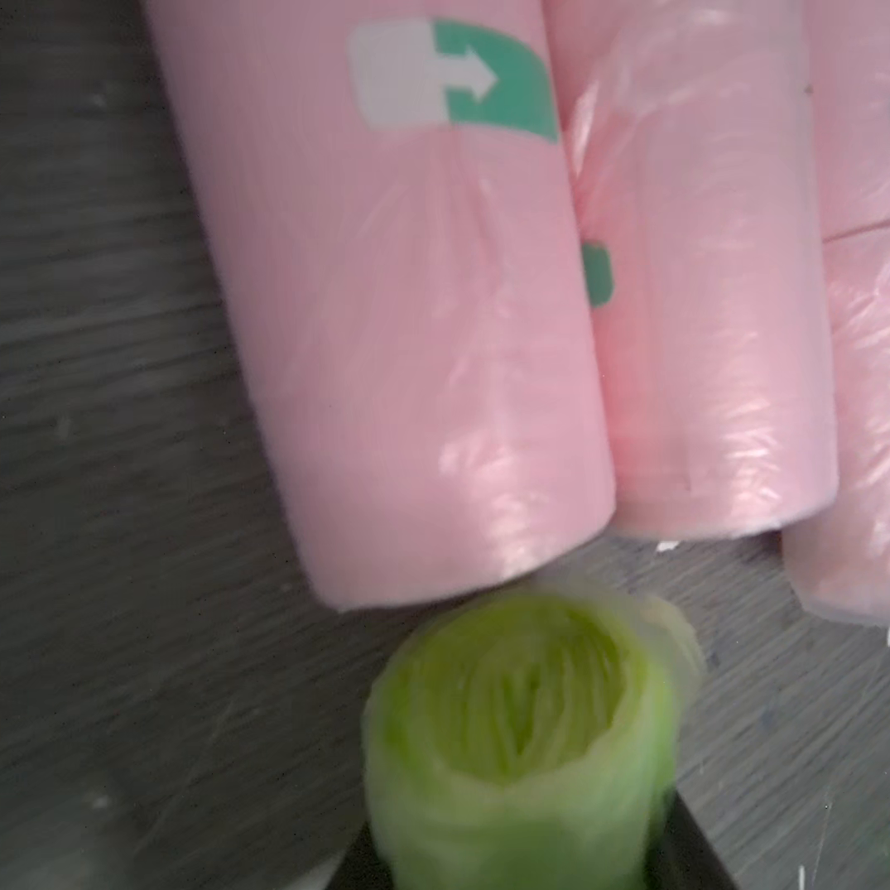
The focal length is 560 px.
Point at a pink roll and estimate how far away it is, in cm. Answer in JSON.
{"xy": [368, 132], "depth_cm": 5.9}
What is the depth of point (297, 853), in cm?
10.1
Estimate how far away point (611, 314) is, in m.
0.081
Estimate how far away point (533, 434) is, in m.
0.072
